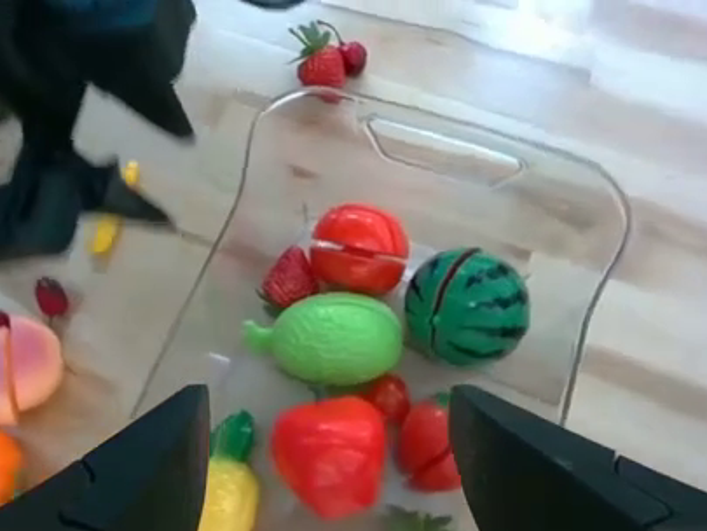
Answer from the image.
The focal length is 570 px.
Input: If you pan a magnifier downward starting at the photo's top edge, which of the green fruit at pixel (330, 337) or the tomato at pixel (358, 245) does it pass over first?
Output: The tomato
Input: Is the watermelon closer to the right or left edge of the photo?
Output: Right
Input: To make space for a caption beside the green fruit at pixel (330, 337), away from the watermelon, should the image be padded on the left or right edge?
Output: Left
